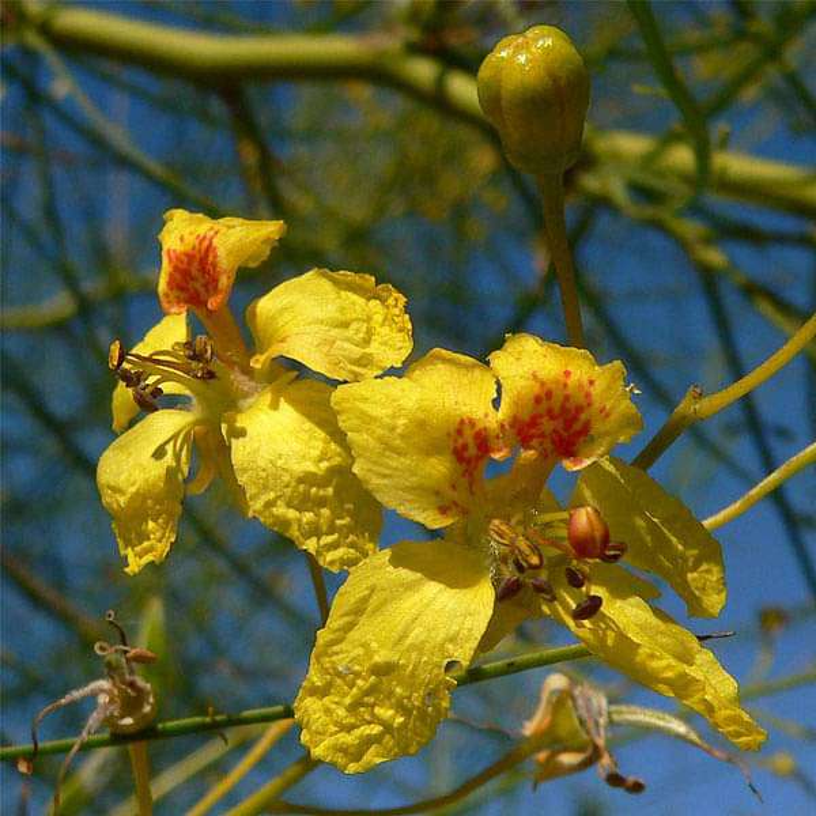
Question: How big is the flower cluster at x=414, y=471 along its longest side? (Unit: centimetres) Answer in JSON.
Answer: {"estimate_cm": 3.7}

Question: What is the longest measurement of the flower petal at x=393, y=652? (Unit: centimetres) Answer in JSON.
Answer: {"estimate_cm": 1.2}

